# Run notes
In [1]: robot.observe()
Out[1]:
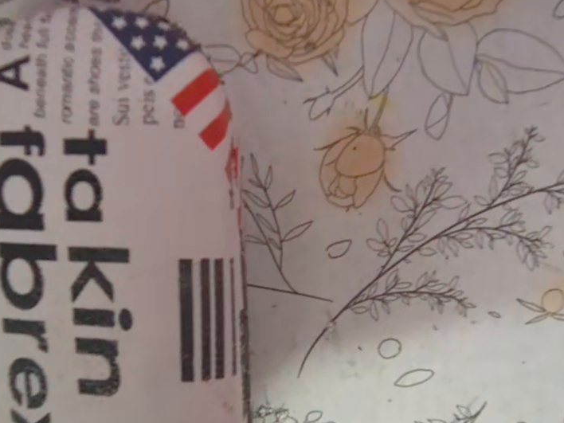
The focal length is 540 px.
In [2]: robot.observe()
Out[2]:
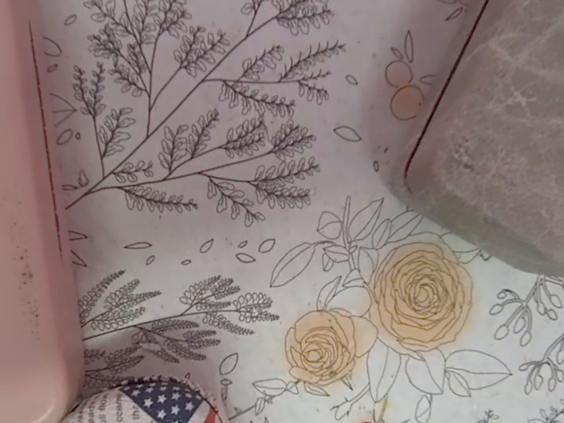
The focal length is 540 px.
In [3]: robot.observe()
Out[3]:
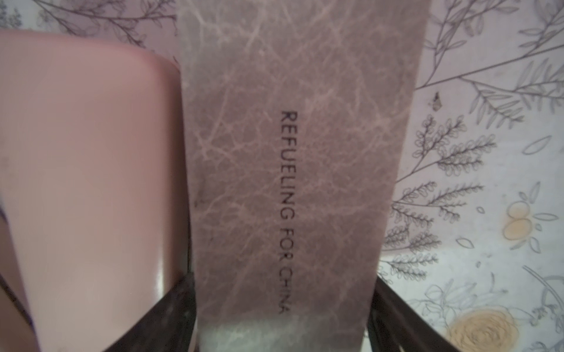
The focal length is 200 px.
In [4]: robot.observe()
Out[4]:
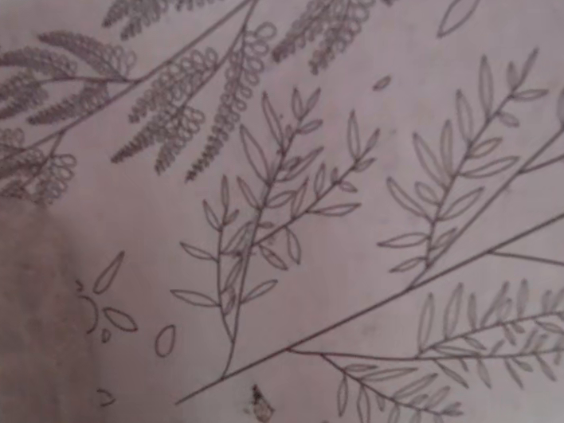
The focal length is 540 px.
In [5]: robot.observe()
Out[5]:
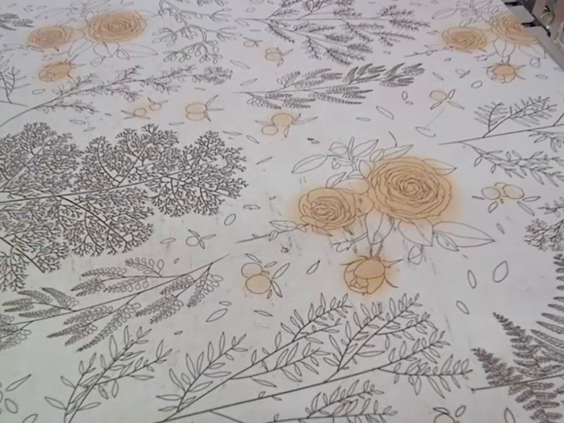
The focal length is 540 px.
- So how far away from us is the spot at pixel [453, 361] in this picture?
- about 21.5 centimetres
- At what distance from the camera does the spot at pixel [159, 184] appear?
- about 29.0 centimetres
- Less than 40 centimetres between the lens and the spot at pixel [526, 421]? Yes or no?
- yes
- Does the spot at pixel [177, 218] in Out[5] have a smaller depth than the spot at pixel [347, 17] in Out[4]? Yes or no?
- no
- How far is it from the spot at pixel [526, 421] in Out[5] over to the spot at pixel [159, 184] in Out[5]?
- about 20.3 centimetres
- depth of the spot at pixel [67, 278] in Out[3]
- about 7.5 centimetres
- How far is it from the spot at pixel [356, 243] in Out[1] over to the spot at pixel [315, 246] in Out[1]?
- about 1.0 centimetres
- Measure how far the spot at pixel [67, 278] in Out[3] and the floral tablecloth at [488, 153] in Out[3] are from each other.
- about 19.4 centimetres
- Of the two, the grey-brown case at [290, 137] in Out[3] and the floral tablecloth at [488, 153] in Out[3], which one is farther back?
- the floral tablecloth
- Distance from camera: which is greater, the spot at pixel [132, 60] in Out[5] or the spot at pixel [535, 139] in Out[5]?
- the spot at pixel [132, 60] in Out[5]
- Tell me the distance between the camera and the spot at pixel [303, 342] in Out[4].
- about 9.8 centimetres
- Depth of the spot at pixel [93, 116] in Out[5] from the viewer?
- about 33.7 centimetres
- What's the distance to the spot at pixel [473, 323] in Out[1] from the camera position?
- about 13.9 centimetres
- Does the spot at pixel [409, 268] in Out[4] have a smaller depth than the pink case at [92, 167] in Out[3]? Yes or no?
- no
